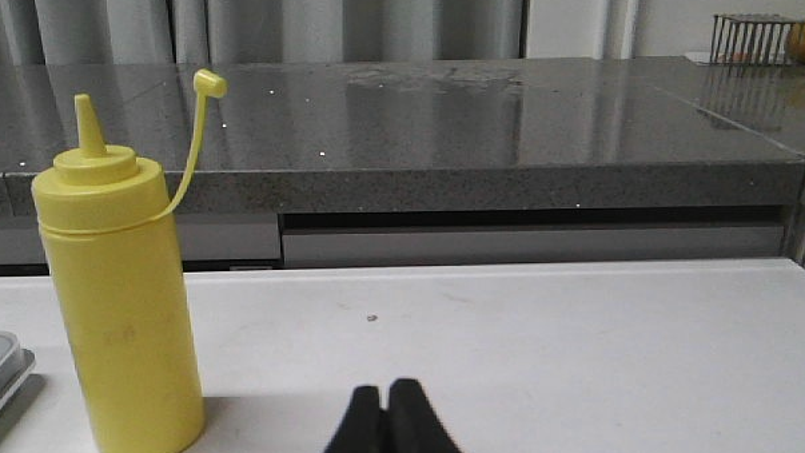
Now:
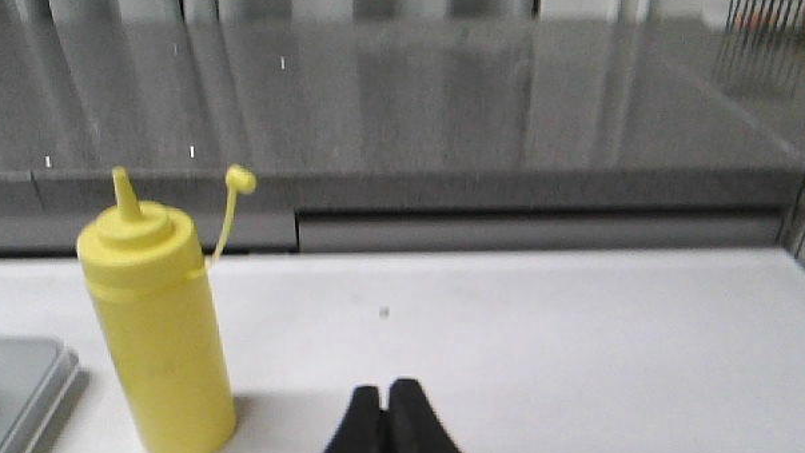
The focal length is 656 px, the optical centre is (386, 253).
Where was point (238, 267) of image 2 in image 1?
[217, 279]
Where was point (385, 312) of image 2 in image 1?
[372, 318]
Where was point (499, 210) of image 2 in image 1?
[492, 216]
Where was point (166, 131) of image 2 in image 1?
[146, 142]
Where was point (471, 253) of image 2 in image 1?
[464, 262]
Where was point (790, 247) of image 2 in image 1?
[795, 256]
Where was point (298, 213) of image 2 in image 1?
[282, 219]
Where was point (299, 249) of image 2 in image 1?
[283, 261]
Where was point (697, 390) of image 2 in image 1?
[711, 385]
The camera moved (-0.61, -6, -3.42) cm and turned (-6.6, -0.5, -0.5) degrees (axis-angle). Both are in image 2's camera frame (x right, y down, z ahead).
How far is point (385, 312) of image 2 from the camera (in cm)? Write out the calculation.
Match in image 1: (372, 318)
Lens distortion: small
Without the rotation = (372, 318) rotated by (6.6, 0.5, 0.5) degrees = (378, 242)
Parallax in y = 242 - 312 = -70 px
Pixels from centre = 242 - 253 = -11 px
Depth = (focal length * move down - pixels from centre * move ahead) / parallax = (656 * (-6) - (-11) * (-3.42)) / (-70) = (-3936 - 37.62) / (-70) = -3973.62 / (-70) = 56.8 cm
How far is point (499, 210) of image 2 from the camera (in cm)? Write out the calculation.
Match in image 1: (492, 216)
Lens distortion: small
Without the rotation = (492, 216) rotated by (6.6, 0.5, 0.5) degrees = (500, 140)
Parallax in y = 140 - 210 = -70 px
Pixels from centre = 140 - 253 = -113 px
Depth = (focal length * move down - pixels from centre * move ahead) / parallax = (656 * (-6) - (-113) * (-3.42)) / (-70) = (-3936 - 386.46) / (-70) = -4322.46 / (-70) = 61.7 cm
